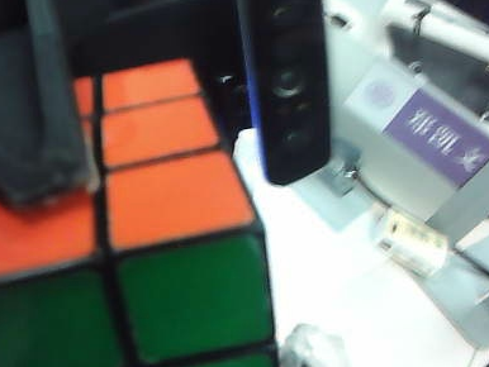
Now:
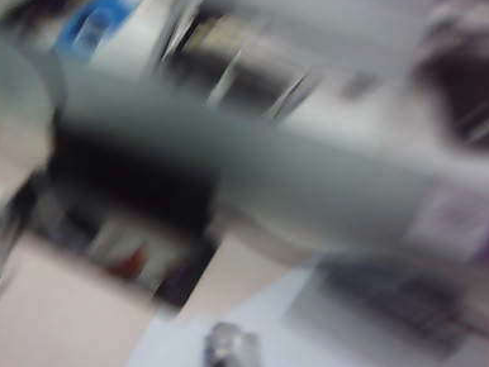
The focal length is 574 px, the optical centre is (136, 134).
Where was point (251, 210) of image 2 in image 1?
hidden
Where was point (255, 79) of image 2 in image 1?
out of view
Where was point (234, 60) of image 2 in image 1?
out of view
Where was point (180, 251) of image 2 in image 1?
hidden
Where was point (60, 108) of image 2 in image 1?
out of view
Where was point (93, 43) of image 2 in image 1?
out of view
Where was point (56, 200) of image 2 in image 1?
hidden
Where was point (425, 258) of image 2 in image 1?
[348, 127]
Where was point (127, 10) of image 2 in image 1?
out of view
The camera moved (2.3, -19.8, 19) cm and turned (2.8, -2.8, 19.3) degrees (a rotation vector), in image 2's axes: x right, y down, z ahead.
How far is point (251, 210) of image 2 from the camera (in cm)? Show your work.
Same point in image 1: hidden, so can't triangulate
Estimated depth: about 68.8 cm
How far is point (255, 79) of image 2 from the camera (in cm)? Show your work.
Same point in image 1: out of view, so can't triangulate
Estimated depth: about 68.6 cm
